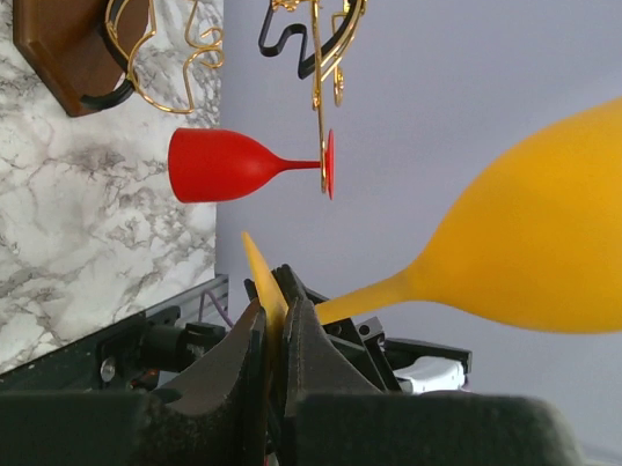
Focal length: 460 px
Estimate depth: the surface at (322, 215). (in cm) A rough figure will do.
I'd say 86 cm.
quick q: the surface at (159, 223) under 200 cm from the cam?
yes
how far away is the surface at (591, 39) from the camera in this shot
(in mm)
Roughly 742 mm.
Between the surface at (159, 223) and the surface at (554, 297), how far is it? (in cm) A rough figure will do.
Close to 60 cm.
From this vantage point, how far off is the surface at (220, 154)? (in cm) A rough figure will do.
Maybe 47 cm.
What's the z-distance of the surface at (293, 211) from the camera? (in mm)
868 mm.
